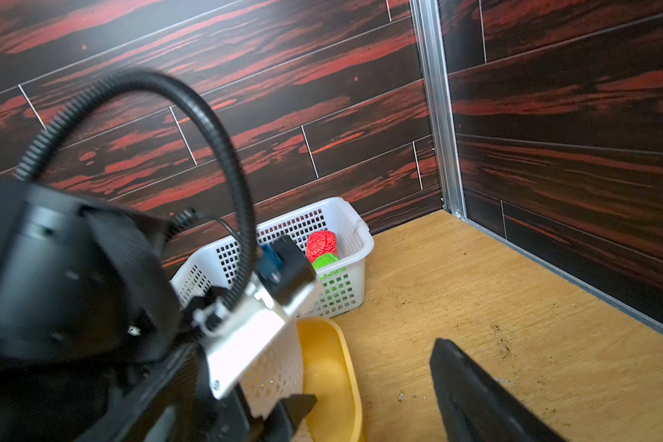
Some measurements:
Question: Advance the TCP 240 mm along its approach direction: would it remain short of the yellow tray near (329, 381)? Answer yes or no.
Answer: No

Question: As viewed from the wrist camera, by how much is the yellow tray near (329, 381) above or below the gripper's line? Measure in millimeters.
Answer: Down 223 mm

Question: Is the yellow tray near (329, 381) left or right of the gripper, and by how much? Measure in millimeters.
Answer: Right 22 mm

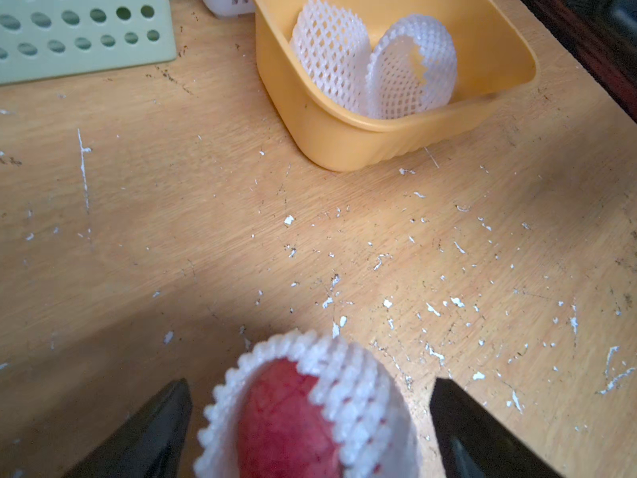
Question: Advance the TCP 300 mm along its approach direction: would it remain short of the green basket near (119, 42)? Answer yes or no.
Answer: No

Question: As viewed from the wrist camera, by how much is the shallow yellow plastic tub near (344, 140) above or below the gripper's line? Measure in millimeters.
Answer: Up 64 mm

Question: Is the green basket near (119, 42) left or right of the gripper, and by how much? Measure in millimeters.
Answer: Left 130 mm

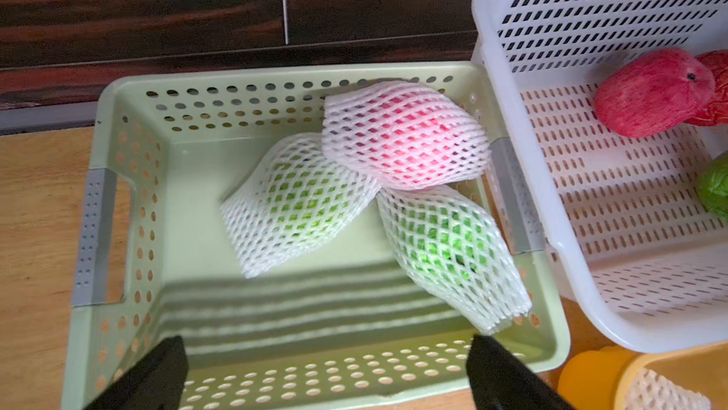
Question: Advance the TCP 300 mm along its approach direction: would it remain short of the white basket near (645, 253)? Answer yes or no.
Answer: No

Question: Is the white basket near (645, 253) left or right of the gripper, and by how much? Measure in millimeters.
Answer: Right 316 mm

